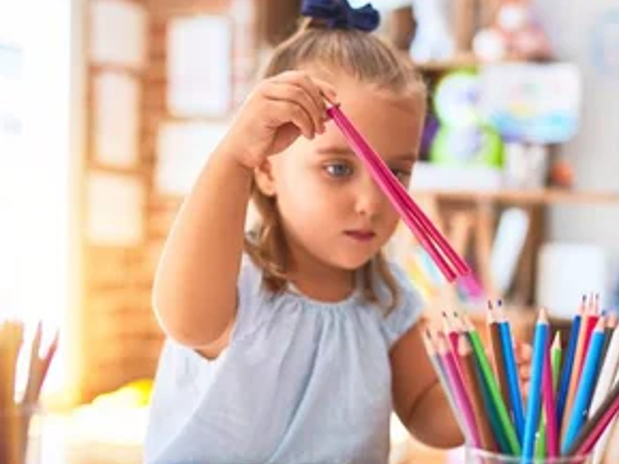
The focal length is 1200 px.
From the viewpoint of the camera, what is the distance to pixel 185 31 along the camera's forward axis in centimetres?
419

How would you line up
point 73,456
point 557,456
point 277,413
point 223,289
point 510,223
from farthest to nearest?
point 510,223
point 73,456
point 277,413
point 223,289
point 557,456

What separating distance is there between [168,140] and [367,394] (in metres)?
3.16

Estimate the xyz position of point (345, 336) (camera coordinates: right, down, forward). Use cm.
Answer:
(4, 10, 115)

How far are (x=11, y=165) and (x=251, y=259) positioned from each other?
2725 millimetres

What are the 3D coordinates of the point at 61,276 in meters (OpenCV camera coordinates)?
(-0.79, 0.15, 3.89)

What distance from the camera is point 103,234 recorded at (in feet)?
13.2

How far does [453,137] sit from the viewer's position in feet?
12.3

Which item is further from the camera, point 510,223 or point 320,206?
point 510,223

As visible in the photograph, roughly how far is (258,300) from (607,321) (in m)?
0.52

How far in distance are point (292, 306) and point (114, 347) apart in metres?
3.03

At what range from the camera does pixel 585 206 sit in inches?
158

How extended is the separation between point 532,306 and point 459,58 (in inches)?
33.6

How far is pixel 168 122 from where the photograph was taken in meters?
4.20

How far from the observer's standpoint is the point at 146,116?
4.24 meters

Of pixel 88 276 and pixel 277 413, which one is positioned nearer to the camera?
pixel 277 413

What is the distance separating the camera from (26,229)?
12.4 feet

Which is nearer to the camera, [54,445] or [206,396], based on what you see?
[206,396]

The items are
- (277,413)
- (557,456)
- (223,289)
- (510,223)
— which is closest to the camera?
(557,456)

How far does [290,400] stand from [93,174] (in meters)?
2.95

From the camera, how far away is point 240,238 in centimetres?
93

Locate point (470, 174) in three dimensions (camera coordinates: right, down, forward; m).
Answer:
(0.40, -0.15, 2.99)

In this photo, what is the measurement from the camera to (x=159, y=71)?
13.8 feet
